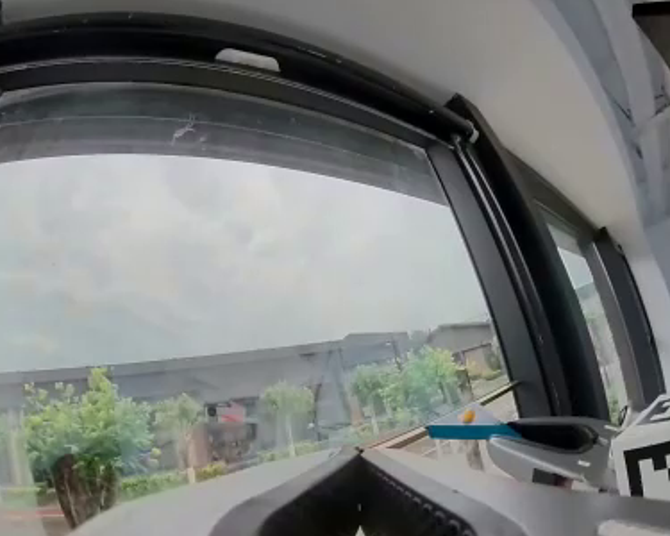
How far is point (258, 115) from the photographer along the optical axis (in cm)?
40.0

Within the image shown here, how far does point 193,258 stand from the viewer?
28.3cm

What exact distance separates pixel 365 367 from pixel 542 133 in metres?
0.85

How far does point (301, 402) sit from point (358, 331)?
114 mm

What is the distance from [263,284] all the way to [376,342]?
158 millimetres

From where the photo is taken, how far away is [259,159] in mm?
371

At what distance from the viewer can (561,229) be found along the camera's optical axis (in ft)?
3.34

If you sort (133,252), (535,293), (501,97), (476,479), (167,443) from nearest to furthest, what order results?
(476,479), (167,443), (133,252), (535,293), (501,97)

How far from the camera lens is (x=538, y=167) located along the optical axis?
0.80 m

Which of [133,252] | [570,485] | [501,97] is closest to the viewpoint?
[570,485]

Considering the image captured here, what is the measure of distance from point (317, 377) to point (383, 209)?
0.928 ft

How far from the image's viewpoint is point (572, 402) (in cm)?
28.8

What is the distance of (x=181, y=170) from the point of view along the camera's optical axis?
1.037 ft

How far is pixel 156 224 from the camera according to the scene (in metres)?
0.28

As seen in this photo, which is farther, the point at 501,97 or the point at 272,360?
the point at 501,97

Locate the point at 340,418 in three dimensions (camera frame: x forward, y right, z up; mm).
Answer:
(275, 4, -171)

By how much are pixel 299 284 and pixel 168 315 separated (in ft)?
0.48

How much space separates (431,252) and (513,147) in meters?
0.57

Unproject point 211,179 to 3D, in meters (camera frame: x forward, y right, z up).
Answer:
(0.329, -0.154, 0.114)

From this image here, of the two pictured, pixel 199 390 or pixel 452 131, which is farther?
pixel 452 131

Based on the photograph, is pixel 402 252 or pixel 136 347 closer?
pixel 136 347

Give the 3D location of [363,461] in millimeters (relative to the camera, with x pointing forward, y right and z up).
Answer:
(83, 10, -71)

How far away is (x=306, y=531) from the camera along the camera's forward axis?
0.06 metres
